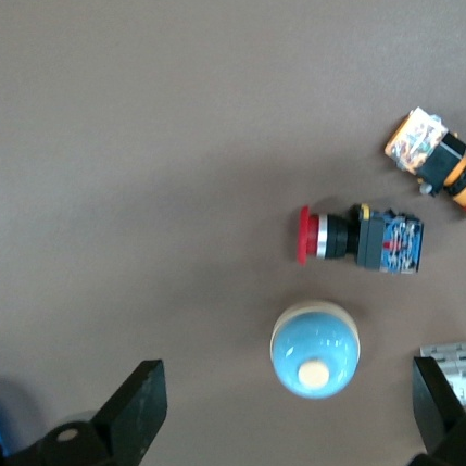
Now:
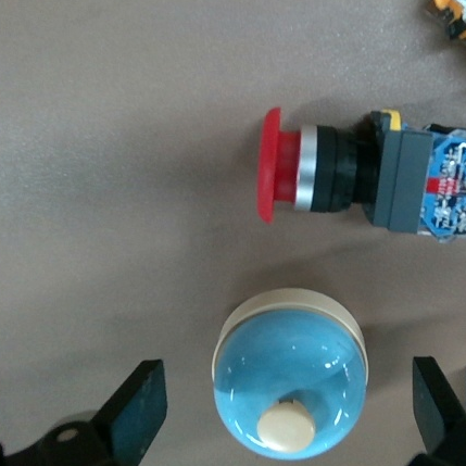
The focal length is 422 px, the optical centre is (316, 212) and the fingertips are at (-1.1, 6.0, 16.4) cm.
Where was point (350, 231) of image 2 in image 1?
[347, 268]
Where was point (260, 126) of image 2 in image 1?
[297, 214]
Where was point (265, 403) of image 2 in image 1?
[301, 361]
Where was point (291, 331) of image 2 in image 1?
[316, 323]
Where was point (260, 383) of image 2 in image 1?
[298, 351]
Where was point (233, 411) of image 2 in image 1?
[282, 365]
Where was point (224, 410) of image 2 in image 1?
[276, 364]
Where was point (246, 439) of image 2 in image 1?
[288, 380]
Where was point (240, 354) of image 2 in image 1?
[287, 336]
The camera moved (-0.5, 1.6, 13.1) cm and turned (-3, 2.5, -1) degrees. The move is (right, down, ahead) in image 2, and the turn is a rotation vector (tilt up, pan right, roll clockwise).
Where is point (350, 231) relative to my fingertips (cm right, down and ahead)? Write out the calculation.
Match in image 1: (347, 268)
Lens distortion: small
Without the rotation = (347, 268) rotated by (3, -2.5, 1) degrees = (328, 246)
Parallax in x = 328 - 350 = -22 px
Pixels from centre = 328 - 316 = 12 px
Depth = (focal length · move right - pixels from centre · move ahead) / parallax = (422 · (-0.5) - 12 · 13.1) / (-22) = (-211 - 157.2) / (-22) = -368.2 / (-22) = 16.7 cm
Right of the camera = (x - centre x) · depth / focal length = (350 - 316) · 16.7 / 422 = 1.3 cm
Down from the camera = (y - centre y) · depth / focal length = (231 - 212) · 16.7 / 422 = 0.8 cm
Offset = (right, down, depth) - fingertips = (1.3, 0.8, 16.7) - (-1.1, 6.0, 16.4) = (2.4, -5.2, 0.3) cm
Between the fingers? no
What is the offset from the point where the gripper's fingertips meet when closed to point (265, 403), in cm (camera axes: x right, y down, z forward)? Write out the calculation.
Match in image 1: (301, 361)
Lens distortion: small
Without the rotation = (301, 361) rotated by (3, -2.5, 1) degrees = (281, 336)
Parallax in y = 336 - 403 = -67 px
Pixels from centre = 336 - 212 = 124 px
Depth = (focal length · move down - pixels from centre · move ahead) / parallax = (422 · 1.6 - 124 · 13.1) / (-67) = (675.2 - 1624.4) / (-67) = -949.2 / (-67) = 14.2 cm
Right of the camera = (x - centre x) · depth / focal length = (265 - 316) · 14.2 / 422 = -1.7 cm
Down from the camera = (y - centre y) · depth / focal length = (403 - 212) · 14.2 / 422 = 6.4 cm
Offset = (right, down, depth) - fingertips = (-1.7, 6.4, 14.2) - (-1.1, 6.0, 16.4) = (-0.6, 0.4, -2.2) cm
Between the fingers? yes
